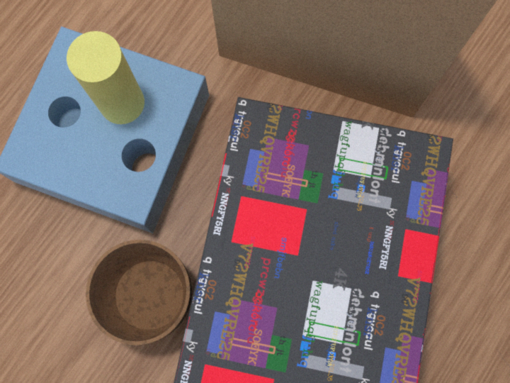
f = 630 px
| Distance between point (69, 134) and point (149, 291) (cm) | 9.3 |
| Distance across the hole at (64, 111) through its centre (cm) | 1.7 |
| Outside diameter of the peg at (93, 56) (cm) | 2.4 |
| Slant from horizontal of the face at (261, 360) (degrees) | 0 |
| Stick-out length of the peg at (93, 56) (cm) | 5.8 |
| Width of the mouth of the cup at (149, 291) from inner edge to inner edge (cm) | 4.7 |
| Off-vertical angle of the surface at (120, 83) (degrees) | 0 |
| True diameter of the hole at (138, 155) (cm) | 1.8 |
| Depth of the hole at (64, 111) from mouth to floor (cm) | 1.9 |
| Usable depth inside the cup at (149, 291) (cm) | 3.3 |
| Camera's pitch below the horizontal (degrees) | 78 |
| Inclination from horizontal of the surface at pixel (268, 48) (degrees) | 90 |
